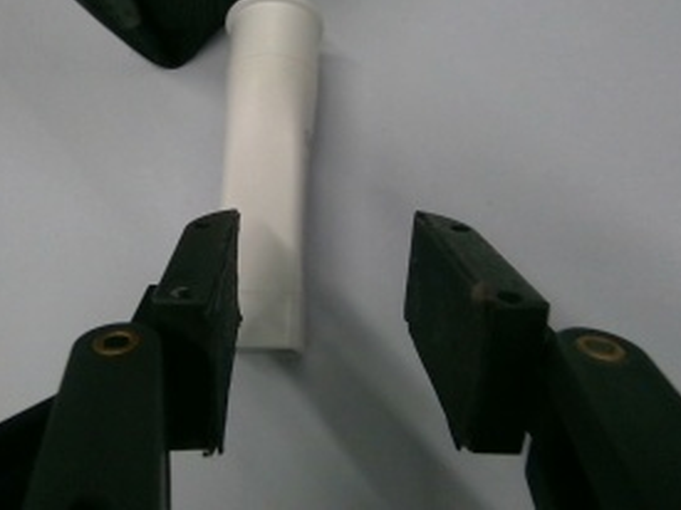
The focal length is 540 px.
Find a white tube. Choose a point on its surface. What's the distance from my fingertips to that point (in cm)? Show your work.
Where the fingertips would meet: at (314, 243), depth ≈ 11.2 cm
White tube: at (273, 25), depth ≈ 14.0 cm
Ahead = object depth - fingertip depth = 14.0 - 11.2 = 2.8 cm
Right of the fingertips ≈ -0.8 cm
Down from the fingertips ≈ -5.5 cm
Total distance = √(ahead² + right² + down²) = √(2.8² + (-0.8)² + (-5.5)²) = 6.2 cm
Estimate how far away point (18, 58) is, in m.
0.176
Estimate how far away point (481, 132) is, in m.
0.143
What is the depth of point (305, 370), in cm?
12.9
